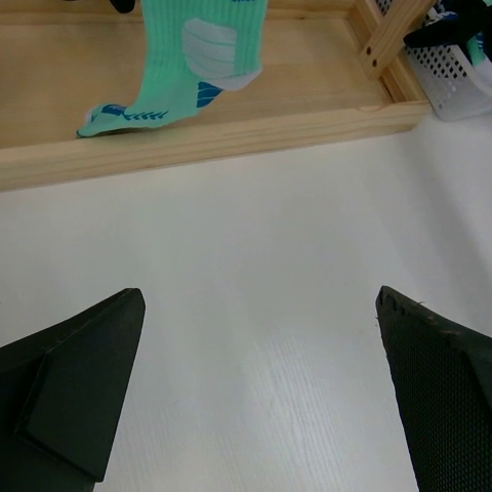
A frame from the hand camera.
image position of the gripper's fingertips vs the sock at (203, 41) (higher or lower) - Lower.
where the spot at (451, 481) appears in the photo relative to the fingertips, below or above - Below.
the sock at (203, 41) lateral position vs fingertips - 0.038 metres to the left.
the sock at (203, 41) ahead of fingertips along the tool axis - 0.208 metres.
